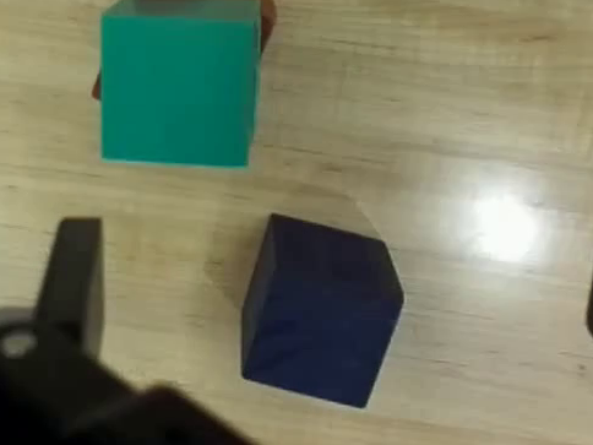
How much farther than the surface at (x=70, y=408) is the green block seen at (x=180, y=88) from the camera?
About 7 in further away.
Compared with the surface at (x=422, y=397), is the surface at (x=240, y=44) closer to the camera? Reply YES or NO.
YES
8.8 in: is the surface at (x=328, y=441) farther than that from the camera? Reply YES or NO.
YES
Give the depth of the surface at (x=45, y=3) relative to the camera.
13 in, roughly.
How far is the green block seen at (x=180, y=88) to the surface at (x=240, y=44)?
approx 1 in
